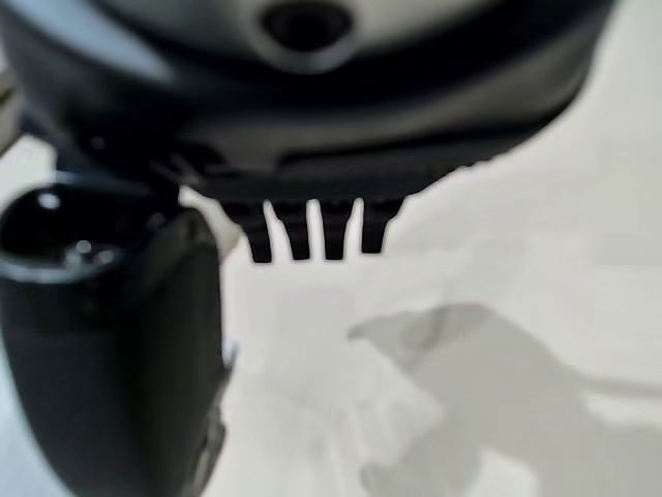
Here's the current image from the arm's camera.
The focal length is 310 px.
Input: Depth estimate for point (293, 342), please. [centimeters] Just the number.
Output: 32.8
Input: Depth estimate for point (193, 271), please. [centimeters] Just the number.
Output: 8.4
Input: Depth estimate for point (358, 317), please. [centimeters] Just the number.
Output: 29.5
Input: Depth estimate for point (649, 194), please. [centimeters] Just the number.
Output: 21.5
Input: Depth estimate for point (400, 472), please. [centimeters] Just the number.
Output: 21.3
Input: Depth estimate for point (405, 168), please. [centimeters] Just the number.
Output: 6.9
